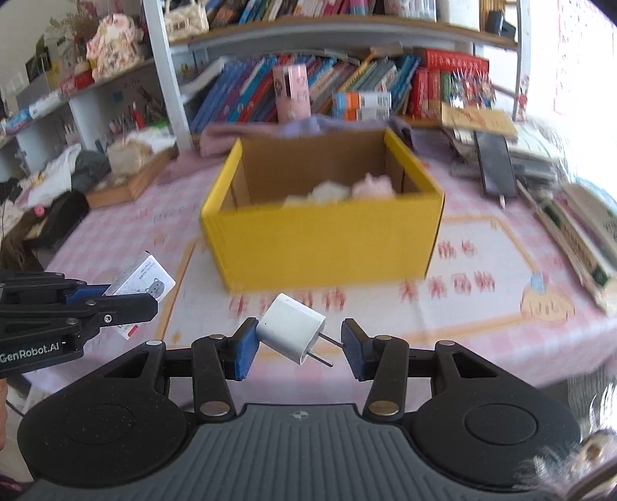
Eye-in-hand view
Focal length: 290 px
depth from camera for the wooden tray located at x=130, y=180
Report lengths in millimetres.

About 541mm

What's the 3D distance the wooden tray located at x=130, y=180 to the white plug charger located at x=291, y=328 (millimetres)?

About 585mm

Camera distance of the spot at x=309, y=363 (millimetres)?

About 266mm

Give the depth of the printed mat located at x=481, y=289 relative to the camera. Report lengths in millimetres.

About 302mm

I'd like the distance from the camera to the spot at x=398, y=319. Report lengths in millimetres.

About 290mm

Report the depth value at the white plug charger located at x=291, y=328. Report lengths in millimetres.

About 130mm

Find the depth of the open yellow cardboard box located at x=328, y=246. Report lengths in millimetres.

About 286mm

